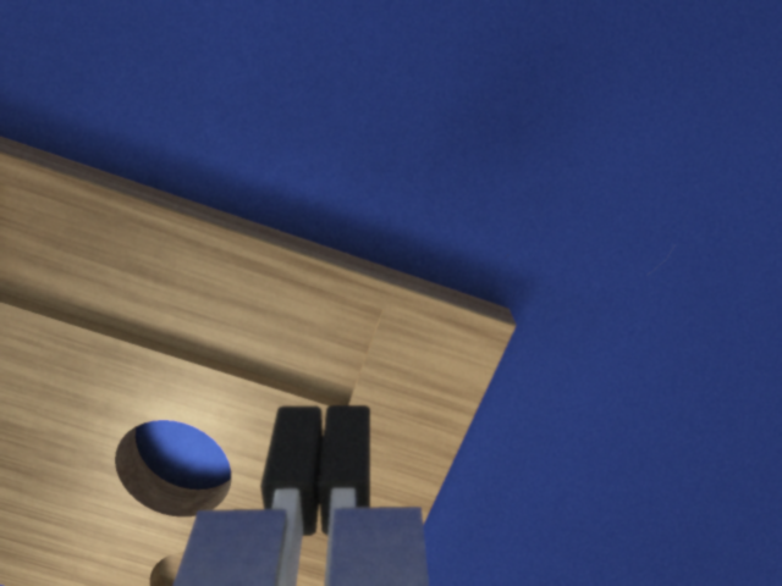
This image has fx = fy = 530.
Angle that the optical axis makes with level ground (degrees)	70 degrees
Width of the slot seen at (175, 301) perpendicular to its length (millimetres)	40 mm
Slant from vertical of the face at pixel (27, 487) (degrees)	90 degrees
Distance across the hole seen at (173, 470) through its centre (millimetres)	43 mm
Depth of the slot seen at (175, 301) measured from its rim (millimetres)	6 mm
